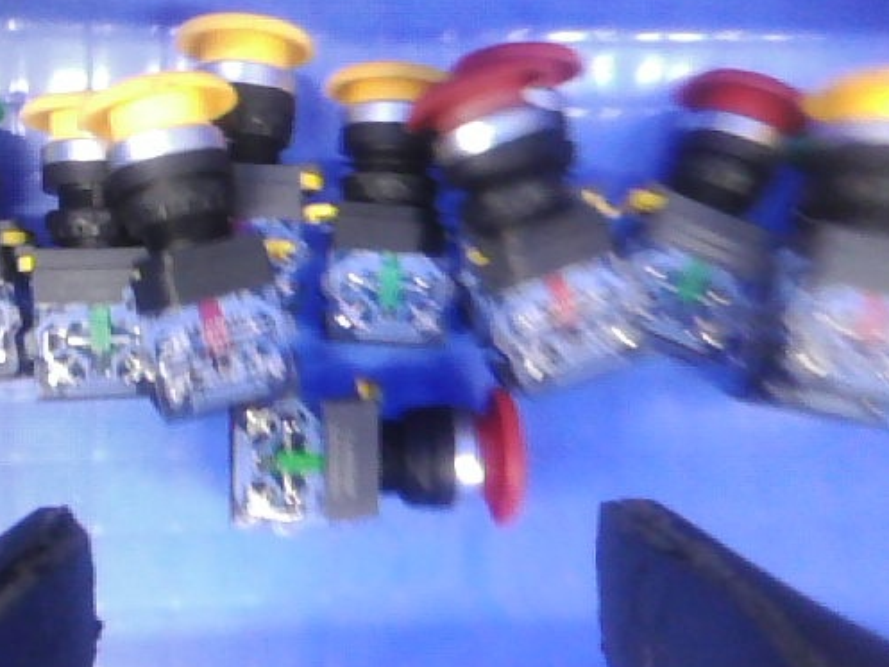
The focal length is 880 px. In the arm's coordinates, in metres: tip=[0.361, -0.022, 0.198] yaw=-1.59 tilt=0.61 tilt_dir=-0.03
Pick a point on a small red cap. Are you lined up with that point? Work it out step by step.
Small red cap: at (739, 92)
Where the gripper would land if lowered vertically: (318, 601)
Offset right in the image ≈ 0.105 m
Offset up in the image ≈ 0.134 m
Image right, in the arm's axes = (cos(yaw), sin(yaw)) = (cos(-1.59), sin(-1.59)) = (-0.019, -1.000)
Image up, in the arm's axes = (-sin(yaw), cos(yaw)) = (1.000, -0.019)
Move = offset right × image right + offset up × image up = 0.105 × (-0.019, -1.000) + 0.134 × (1.000, -0.019) = (0.132, -0.108) m
Goal = tip + move = (0.361, -0.022) + (0.132, -0.108) = (0.493, -0.130) m
Length of the move = √(0.132² + (-0.108)²) = 0.171 m
Lined up (within 0.02 m)? 0.171 ≥ 0.02, so no
